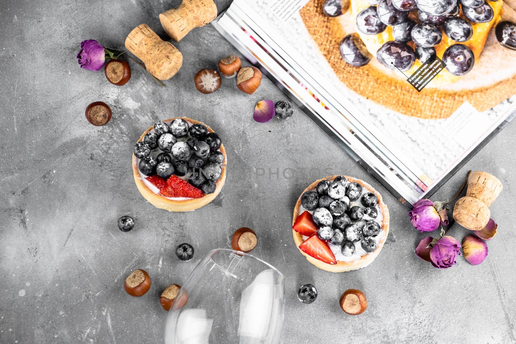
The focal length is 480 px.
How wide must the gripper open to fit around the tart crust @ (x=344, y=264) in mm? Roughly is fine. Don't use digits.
seventy-four millimetres

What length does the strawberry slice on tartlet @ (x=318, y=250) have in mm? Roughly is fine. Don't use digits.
twenty-nine millimetres

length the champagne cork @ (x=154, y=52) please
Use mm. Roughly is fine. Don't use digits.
forty-eight millimetres

